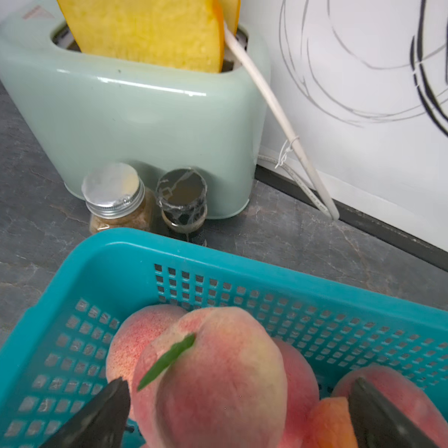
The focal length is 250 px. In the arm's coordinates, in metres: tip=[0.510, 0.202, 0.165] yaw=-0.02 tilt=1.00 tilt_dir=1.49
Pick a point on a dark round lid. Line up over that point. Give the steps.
Dark round lid: at (180, 192)
Going straight down, the gripper lands at: (225, 373)
Gap right in the picture ≈ -0.044 m
Gap up in the picture ≈ 0.116 m
Picture right, in the arm's axes = (cos(yaw), sin(yaw)) = (cos(-0.02), sin(-0.02)) = (1.000, -0.020)
Picture up, in the arm's axes = (-sin(yaw), cos(yaw)) = (0.020, 1.000)
Move = gap right × picture right + gap up × picture up = -0.044 × (1.000, -0.020) + 0.116 × (0.020, 1.000) = (-0.042, 0.117) m
Target = tip + move = (0.510, 0.202) + (-0.042, 0.117) = (0.468, 0.319) m
Length of the move = √((-0.042)² + 0.117²) = 0.124 m
Lined up before the move (within 0.02 m)? 0.124 ≥ 0.02, so no
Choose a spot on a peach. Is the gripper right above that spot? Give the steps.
Peach: at (302, 388)
Going straight down, the gripper lands at: (225, 373)
Gap right in the picture ≈ 0.051 m
Gap up in the picture ≈ -0.009 m
Picture right, in the arm's axes = (cos(yaw), sin(yaw)) = (cos(-0.02), sin(-0.02)) = (1.000, -0.020)
Picture up, in the arm's axes = (-sin(yaw), cos(yaw)) = (0.020, 1.000)
Move = gap right × picture right + gap up × picture up = 0.051 × (1.000, -0.020) + (-0.009) × (0.020, 1.000) = (0.051, -0.010) m
Target = tip + move = (0.510, 0.202) + (0.051, -0.010) = (0.561, 0.192) m
Length of the move = √(0.051² + (-0.010)²) = 0.052 m
Lined up (within 0.02 m)? 0.052 ≥ 0.02, so no
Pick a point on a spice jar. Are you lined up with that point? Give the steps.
Spice jar: at (118, 198)
Going straight down, the gripper lands at: (225, 373)
Gap right in the picture ≈ -0.086 m
Gap up in the picture ≈ 0.101 m
Picture right, in the arm's axes = (cos(yaw), sin(yaw)) = (cos(-0.02), sin(-0.02)) = (1.000, -0.020)
Picture up, in the arm's axes = (-sin(yaw), cos(yaw)) = (0.020, 1.000)
Move = gap right × picture right + gap up × picture up = -0.086 × (1.000, -0.020) + 0.101 × (0.020, 1.000) = (-0.084, 0.103) m
Target = tip + move = (0.510, 0.202) + (-0.084, 0.103) = (0.426, 0.305) m
Length of the move = √((-0.084)² + 0.103²) = 0.133 m
Lined up (within 0.02 m)? 0.133 ≥ 0.02, so no
